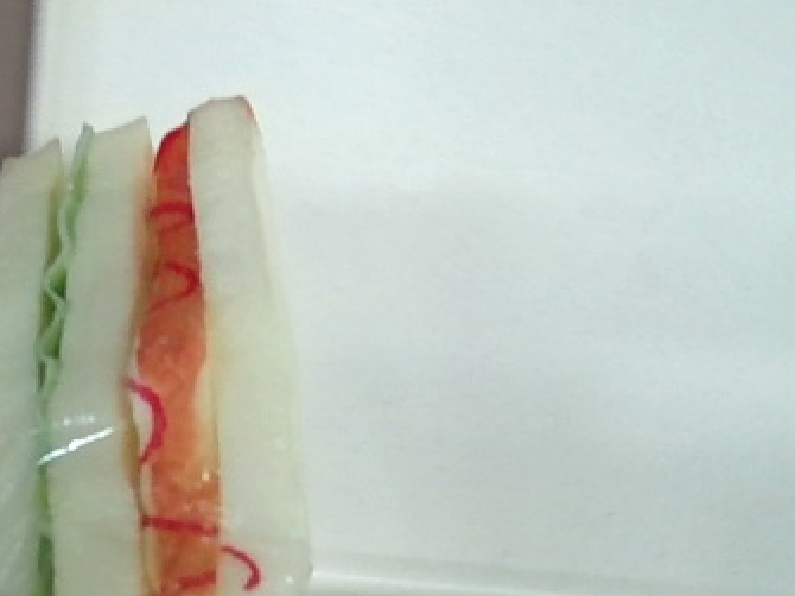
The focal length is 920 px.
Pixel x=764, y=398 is 0.0 cm above the tabletop.
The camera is 27.8 cm above the tabletop.
